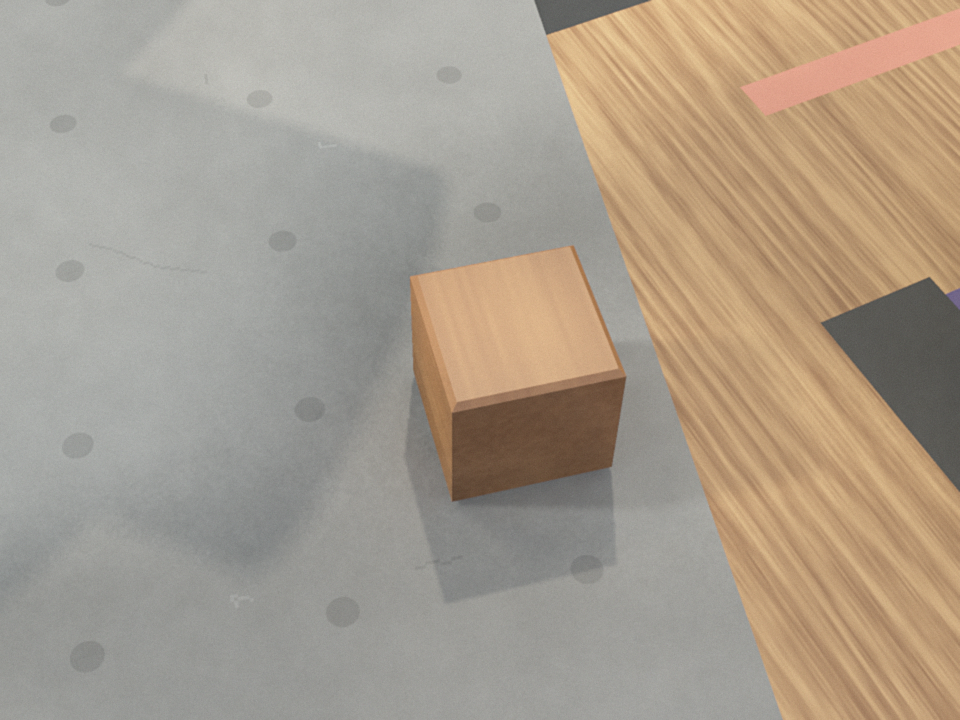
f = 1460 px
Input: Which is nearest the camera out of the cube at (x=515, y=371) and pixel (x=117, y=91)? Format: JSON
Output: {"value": "cube at (x=515, y=371)"}
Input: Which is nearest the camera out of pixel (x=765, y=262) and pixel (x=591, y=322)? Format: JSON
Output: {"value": "pixel (x=591, y=322)"}
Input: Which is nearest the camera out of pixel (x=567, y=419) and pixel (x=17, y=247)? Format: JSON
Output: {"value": "pixel (x=567, y=419)"}
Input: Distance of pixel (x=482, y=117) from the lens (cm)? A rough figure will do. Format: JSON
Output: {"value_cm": 37}
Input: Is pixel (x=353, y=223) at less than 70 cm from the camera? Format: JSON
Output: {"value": true}
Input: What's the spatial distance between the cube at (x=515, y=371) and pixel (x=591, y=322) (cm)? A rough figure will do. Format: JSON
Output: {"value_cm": 2}
